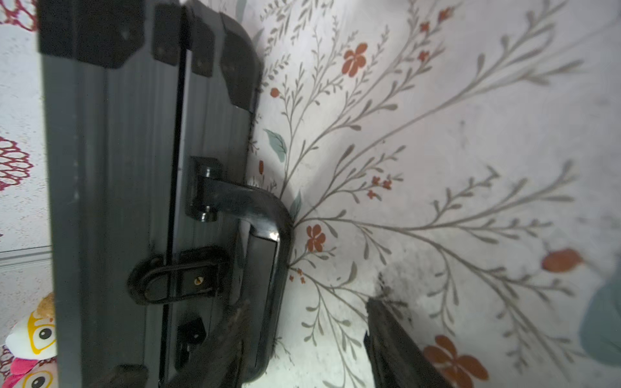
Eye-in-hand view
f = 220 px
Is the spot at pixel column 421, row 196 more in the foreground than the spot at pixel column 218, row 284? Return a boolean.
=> true
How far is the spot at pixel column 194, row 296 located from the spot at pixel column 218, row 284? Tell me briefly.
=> Somewhere around 1.8 cm.
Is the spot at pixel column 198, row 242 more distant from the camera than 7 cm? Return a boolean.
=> true
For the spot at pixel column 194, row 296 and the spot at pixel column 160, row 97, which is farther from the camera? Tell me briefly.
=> The spot at pixel column 194, row 296, by depth.
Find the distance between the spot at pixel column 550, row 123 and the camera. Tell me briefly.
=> About 6.3 cm from the camera.
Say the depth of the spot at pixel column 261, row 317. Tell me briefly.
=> Around 13.1 cm.
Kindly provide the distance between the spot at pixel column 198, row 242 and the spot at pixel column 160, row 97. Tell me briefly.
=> Roughly 8.9 cm in a straight line.
